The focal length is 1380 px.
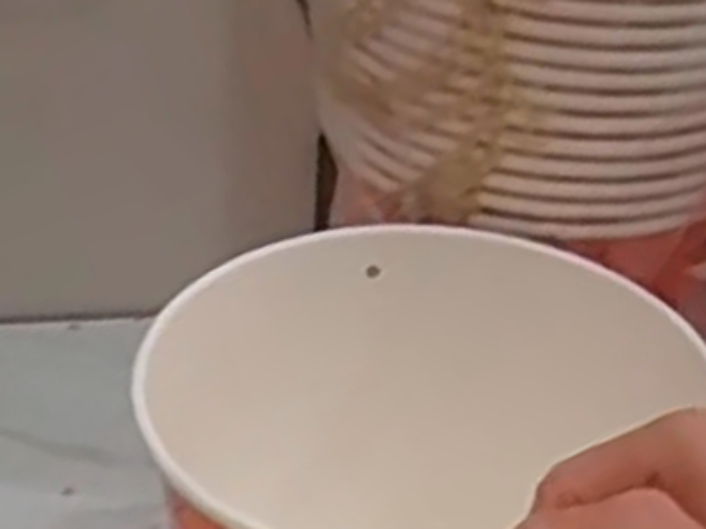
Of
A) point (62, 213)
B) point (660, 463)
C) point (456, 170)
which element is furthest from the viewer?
point (62, 213)

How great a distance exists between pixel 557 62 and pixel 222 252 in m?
0.245

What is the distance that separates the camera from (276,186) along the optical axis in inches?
24.53

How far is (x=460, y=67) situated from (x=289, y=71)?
0.540 feet

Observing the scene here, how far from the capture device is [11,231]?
0.619m

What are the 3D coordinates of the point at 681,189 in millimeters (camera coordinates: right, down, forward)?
(111, -25, 456)

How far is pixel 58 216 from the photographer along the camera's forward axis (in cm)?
61.9

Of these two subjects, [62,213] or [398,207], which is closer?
[398,207]

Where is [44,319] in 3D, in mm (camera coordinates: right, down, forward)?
(-139, 25, 638)

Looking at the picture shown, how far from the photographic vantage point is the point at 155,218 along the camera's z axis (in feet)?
2.055

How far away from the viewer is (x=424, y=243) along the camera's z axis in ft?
1.491

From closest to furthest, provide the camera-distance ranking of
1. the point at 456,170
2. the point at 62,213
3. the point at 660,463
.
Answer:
1. the point at 660,463
2. the point at 456,170
3. the point at 62,213

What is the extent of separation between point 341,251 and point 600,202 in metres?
0.088

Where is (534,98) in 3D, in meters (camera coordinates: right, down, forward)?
(0.059, -0.054, 0.441)

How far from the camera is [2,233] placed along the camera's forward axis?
2.028ft

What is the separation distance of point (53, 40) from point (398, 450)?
22.8 centimetres

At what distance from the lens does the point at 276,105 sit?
0.605 m

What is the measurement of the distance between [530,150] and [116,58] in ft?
0.703

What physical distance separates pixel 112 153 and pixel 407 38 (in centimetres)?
19.7

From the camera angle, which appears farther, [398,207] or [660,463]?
[398,207]

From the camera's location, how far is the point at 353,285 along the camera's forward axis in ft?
1.518

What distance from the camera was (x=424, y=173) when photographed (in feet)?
1.536
